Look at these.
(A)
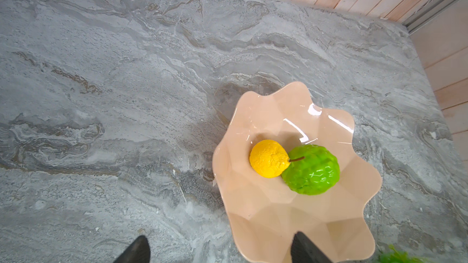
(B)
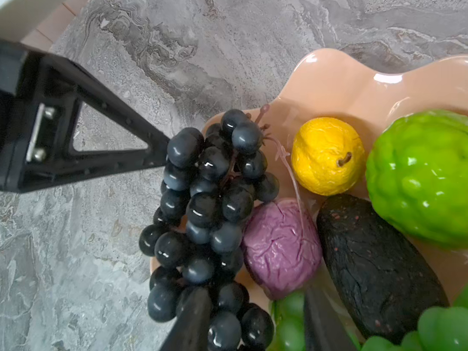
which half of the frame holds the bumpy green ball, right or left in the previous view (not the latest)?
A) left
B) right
B

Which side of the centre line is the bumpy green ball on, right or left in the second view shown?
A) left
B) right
B

